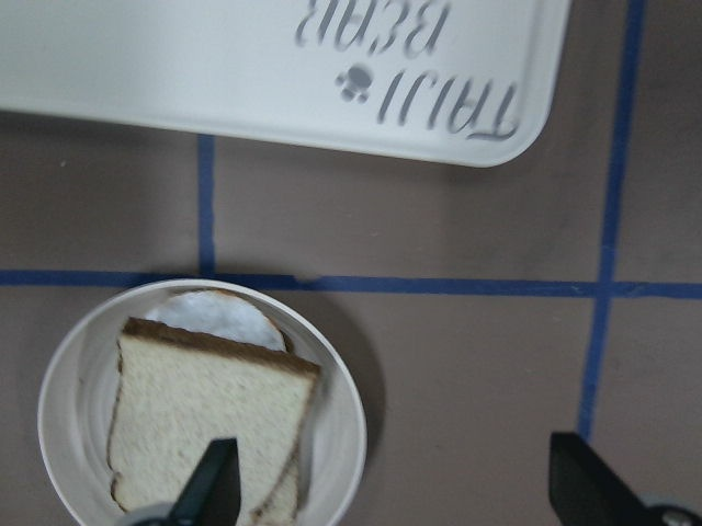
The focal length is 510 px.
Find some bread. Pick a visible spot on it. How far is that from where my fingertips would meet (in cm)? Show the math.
Where the fingertips would meet: at (390, 446), depth ≈ 16.0 cm
Bread: at (193, 388), depth ≈ 28.4 cm
Ahead = object depth - fingertip depth = 28.4 - 16.0 = 12.4 cm
Right of the fingertips ≈ -10.1 cm
Down from the fingertips ≈ 1.2 cm
Straight-line distance = √(ahead² + right² + down²) = √(12.4² + (-10.1)² + 1.2²) = 16.0 cm
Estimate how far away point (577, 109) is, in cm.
29.5
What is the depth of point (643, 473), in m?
0.335
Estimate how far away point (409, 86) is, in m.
0.294
